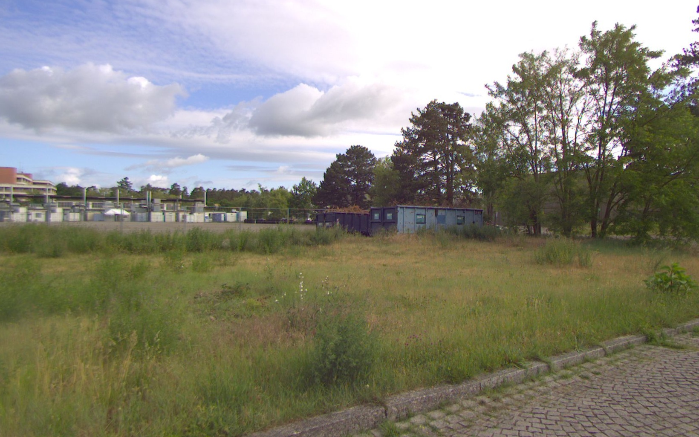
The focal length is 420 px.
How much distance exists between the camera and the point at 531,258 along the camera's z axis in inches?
519

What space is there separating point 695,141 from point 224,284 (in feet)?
56.2

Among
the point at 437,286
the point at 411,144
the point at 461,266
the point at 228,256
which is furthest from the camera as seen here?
the point at 411,144

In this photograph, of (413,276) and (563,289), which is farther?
(413,276)

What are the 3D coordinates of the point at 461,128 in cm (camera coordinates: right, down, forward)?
(1689, -1297, 6204)

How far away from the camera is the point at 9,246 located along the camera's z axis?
551 inches

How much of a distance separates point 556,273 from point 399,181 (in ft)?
165

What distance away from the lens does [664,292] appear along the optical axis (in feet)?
22.7

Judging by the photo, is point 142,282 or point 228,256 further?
point 228,256

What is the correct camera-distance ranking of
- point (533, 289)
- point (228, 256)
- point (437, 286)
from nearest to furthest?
point (533, 289), point (437, 286), point (228, 256)

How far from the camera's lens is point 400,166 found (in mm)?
67557

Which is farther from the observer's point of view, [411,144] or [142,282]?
[411,144]

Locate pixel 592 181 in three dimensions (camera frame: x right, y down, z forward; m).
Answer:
(11.62, -1.69, 19.39)

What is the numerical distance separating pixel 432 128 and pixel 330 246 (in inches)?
1922

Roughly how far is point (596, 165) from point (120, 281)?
19663 millimetres

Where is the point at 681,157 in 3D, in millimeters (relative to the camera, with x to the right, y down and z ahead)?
(13251, -2328, 15924)

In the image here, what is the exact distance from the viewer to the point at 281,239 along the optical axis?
16.8m

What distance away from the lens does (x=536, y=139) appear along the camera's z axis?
74.5 feet

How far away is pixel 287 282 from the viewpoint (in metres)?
8.15

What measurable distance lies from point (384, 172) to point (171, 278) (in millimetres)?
66631

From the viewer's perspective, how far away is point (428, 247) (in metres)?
15.5

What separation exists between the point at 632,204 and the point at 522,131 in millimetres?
6429

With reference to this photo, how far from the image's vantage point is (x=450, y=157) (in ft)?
198
